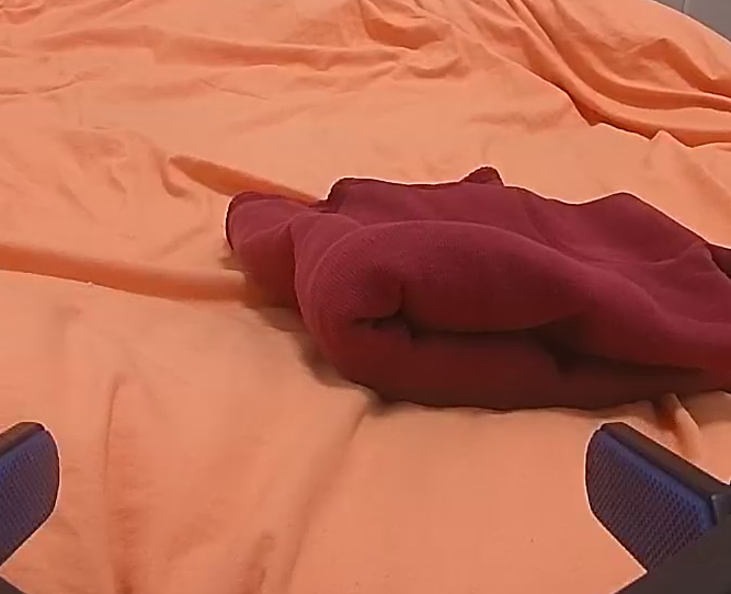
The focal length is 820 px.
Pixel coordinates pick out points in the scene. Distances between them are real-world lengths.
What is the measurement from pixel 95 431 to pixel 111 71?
2.451ft

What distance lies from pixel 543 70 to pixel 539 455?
81.9cm

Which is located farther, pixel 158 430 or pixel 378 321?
pixel 378 321

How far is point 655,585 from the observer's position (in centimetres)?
7.6

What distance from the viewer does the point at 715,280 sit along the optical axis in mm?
327

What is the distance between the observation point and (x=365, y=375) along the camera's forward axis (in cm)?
27.2

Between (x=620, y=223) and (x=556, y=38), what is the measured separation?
61.3cm

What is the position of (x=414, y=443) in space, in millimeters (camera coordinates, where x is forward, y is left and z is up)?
(248, -15, -45)

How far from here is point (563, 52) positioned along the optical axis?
993 mm

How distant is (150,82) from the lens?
0.831 m

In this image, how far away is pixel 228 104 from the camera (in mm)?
777

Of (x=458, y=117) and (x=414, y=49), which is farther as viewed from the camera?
(x=414, y=49)

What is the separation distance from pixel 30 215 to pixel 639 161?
545mm

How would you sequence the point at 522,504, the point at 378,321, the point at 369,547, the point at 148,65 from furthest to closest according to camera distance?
the point at 148,65 > the point at 378,321 > the point at 522,504 > the point at 369,547

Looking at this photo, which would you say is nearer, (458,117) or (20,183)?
(20,183)

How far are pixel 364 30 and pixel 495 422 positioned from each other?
82.8 cm

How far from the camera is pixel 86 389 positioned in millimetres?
218

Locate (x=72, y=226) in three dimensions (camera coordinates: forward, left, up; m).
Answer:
(0.500, 0.187, 0.043)

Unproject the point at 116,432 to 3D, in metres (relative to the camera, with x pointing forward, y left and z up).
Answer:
(0.209, 0.065, -0.037)

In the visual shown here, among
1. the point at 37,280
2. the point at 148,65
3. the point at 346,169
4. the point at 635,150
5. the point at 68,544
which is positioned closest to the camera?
the point at 68,544

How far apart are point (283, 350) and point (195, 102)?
21.22 inches

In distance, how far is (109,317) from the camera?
29.1cm

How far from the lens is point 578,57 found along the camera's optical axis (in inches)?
38.70
